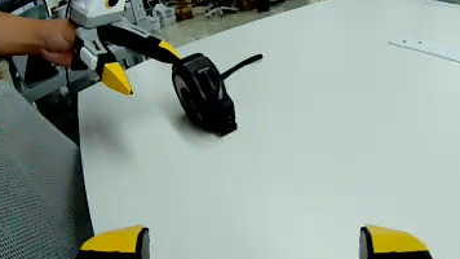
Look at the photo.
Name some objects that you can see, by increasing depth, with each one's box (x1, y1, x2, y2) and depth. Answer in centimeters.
1. black tape measure: [172, 53, 262, 136]; 31.1 cm
2. white plastic bin: [152, 4, 176, 27]; 470.5 cm

